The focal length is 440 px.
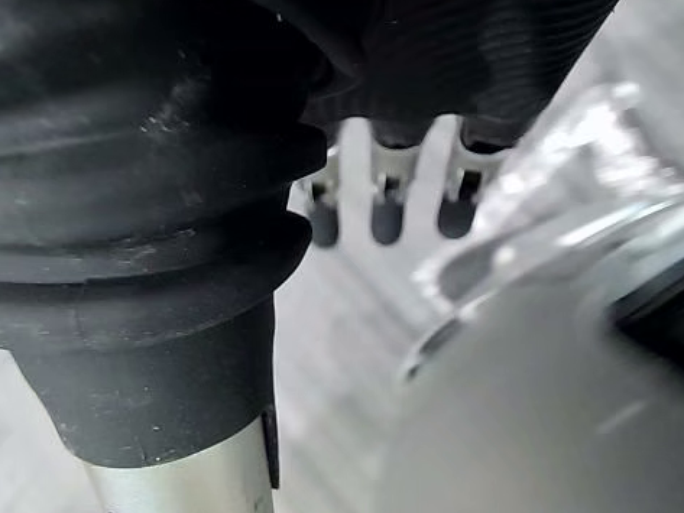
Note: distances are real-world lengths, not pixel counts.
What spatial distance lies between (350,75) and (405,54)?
2.2 centimetres

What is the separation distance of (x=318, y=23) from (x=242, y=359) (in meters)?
0.050

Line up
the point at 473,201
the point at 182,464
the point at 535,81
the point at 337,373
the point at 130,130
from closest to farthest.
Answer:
the point at 130,130 → the point at 182,464 → the point at 535,81 → the point at 473,201 → the point at 337,373

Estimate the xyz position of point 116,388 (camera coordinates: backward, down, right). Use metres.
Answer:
(-0.064, 0.020, -0.035)

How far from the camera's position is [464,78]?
99 millimetres

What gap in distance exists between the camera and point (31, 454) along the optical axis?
0.773 m

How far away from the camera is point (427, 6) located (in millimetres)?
75

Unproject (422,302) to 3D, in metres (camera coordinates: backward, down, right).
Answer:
(-0.584, 0.063, 0.108)

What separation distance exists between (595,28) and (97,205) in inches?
3.83

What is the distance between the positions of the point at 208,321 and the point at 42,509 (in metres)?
1.031

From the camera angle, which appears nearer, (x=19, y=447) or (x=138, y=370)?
(x=138, y=370)

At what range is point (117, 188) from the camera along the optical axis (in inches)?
2.01

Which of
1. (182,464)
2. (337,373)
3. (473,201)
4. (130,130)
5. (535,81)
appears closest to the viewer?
(130,130)

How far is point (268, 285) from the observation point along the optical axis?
0.066 metres

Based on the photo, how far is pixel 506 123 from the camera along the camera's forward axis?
0.117 metres

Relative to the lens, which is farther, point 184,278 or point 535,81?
point 535,81

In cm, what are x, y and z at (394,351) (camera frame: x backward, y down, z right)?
(-59.8, 13.3, 7.2)

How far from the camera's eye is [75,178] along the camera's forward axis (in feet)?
0.163

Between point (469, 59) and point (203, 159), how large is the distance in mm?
63

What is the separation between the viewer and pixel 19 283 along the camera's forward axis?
5.9 centimetres

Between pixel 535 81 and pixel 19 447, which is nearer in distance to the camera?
pixel 535 81

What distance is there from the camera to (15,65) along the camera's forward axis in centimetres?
4.3
